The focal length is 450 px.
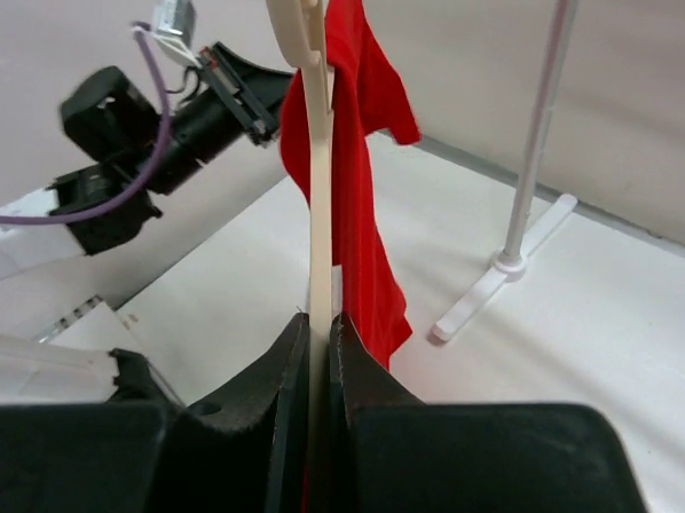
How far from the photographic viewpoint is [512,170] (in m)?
0.90

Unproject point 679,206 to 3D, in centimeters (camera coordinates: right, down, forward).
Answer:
(53.2, -7.8, 71.0)

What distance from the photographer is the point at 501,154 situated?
2.942 feet

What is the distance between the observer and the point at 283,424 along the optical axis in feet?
0.21

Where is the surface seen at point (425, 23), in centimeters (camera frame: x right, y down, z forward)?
(15.3, -42.9, 83.2)

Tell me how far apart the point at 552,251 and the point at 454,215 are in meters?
0.18

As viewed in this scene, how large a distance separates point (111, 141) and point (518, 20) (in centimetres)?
63.6

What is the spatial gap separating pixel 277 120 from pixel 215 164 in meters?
0.55

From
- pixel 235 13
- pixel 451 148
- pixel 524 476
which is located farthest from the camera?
pixel 451 148

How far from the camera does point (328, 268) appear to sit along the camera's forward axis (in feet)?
0.42

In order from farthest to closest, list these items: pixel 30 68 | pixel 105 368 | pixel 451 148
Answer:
1. pixel 451 148
2. pixel 30 68
3. pixel 105 368

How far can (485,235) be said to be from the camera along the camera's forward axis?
811 millimetres

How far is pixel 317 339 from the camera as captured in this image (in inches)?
4.66

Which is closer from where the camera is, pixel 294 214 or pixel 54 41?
pixel 54 41

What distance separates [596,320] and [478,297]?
6.85 inches

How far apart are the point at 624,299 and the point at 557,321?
0.11 m

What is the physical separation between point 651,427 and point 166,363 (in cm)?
71.9

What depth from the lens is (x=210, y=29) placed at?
77.5 centimetres

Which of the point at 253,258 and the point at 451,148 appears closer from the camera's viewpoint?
the point at 253,258

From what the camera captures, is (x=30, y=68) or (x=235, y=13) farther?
(x=235, y=13)

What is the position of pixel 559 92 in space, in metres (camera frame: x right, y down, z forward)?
(0.353, -0.267, 0.735)

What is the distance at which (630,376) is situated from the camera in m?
0.61

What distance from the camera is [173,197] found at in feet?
2.98
